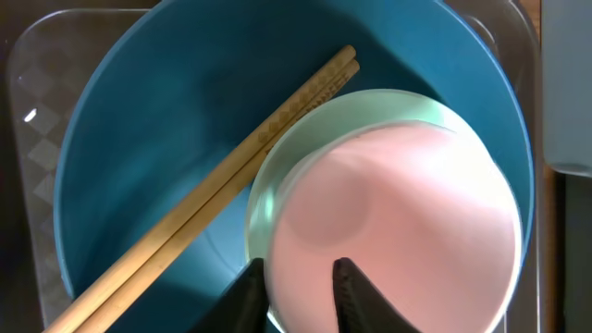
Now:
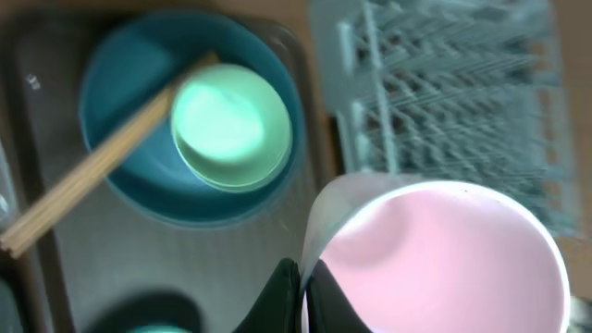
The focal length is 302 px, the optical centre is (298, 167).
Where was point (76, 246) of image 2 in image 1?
out of view
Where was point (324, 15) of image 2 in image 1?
out of view
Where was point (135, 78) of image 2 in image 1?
[194, 110]
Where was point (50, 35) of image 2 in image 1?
[64, 31]
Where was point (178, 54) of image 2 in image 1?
[280, 58]
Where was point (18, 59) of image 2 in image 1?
[10, 77]
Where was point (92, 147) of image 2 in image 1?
[78, 281]
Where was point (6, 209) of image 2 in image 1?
out of view
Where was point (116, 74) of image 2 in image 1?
[151, 109]
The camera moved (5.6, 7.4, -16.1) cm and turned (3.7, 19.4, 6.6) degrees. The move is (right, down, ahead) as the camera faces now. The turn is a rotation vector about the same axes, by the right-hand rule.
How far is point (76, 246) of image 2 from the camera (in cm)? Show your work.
Same point in image 1: out of view, so can't triangulate
Estimated depth ≈ 26.5 cm
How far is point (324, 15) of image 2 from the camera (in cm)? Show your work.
Same point in image 1: out of view, so can't triangulate
Estimated depth ≈ 37.9 cm
